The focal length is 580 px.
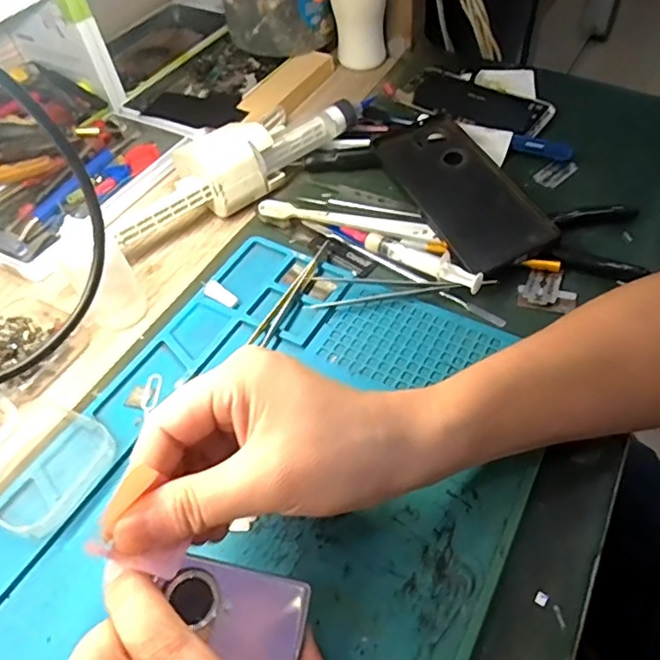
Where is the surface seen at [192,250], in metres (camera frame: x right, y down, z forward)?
(-0.102, -0.061, 0.444)

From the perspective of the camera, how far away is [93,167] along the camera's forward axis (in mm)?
504

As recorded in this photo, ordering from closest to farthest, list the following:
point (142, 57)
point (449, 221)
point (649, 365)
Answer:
point (649, 365)
point (449, 221)
point (142, 57)

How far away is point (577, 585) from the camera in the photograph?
0.271m

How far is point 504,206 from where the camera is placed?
413mm

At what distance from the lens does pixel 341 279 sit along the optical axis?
39.7cm

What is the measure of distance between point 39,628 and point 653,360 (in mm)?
316

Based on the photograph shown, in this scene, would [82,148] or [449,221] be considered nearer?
[449,221]

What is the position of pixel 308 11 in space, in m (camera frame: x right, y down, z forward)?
(-0.020, -0.305, 0.545)

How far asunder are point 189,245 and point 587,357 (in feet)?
0.991

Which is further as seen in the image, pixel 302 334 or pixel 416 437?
pixel 302 334

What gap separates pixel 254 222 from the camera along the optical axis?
0.451 m

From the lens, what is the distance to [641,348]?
10.56 inches

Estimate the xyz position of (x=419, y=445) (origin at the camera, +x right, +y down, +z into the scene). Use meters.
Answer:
(0.038, 0.048, 0.239)

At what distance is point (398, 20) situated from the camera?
0.561 meters

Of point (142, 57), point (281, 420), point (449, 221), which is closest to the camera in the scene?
point (281, 420)

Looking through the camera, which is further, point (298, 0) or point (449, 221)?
point (298, 0)

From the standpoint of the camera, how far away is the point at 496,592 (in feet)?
0.904

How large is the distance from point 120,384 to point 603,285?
0.323 m

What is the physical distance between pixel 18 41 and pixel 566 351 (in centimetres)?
54.8

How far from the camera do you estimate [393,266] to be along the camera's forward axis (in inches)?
15.92

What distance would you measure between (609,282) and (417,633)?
0.257 m

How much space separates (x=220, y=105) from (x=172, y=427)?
0.373m
